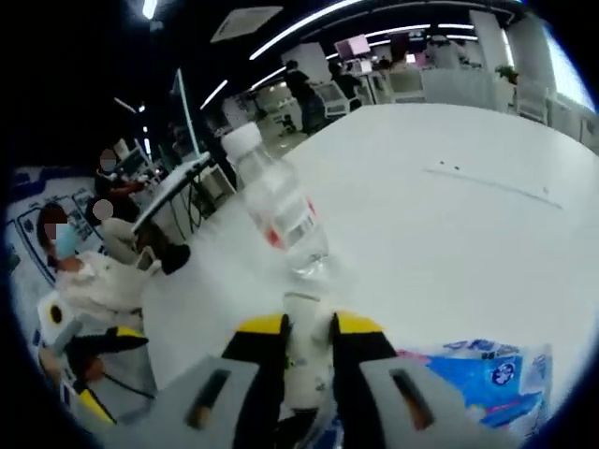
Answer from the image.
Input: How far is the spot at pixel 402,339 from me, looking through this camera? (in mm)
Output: 140mm
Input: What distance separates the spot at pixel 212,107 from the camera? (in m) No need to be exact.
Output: 3.86m
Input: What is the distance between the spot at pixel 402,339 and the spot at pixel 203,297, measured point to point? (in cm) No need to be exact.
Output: 29cm
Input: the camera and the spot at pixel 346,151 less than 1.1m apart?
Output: yes
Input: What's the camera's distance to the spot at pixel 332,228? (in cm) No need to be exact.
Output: 28cm
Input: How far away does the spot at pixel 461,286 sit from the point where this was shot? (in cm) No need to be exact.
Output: 15cm
